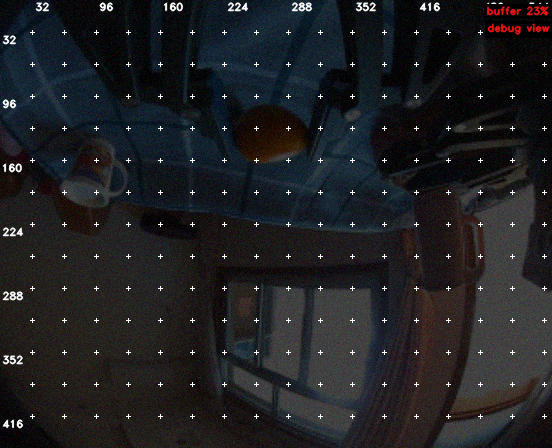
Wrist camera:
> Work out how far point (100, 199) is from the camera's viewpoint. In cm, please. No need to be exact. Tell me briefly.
Along the camera's viewing axis, point (100, 199) is 27 cm out.
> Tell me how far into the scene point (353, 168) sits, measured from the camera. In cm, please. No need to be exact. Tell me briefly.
Looking through the camera, point (353, 168) is about 34 cm away.
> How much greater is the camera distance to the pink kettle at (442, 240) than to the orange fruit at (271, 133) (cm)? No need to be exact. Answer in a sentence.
Along the depth axis, the pink kettle at (442, 240) lies beyond the orange fruit at (271, 133) by 26 cm.
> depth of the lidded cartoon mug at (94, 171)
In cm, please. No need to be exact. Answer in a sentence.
The camera's distance to the lidded cartoon mug at (94, 171) comes out to 23 cm.
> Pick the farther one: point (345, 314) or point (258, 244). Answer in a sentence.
Measured from the camera, the farther of point (345, 314) and point (258, 244) is point (258, 244).
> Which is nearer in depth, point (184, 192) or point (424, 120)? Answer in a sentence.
The nearer to the camera, of point (184, 192) and point (424, 120), is point (424, 120).
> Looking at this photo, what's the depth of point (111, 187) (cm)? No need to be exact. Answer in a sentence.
As far as I can tell, point (111, 187) is 31 cm from the camera.
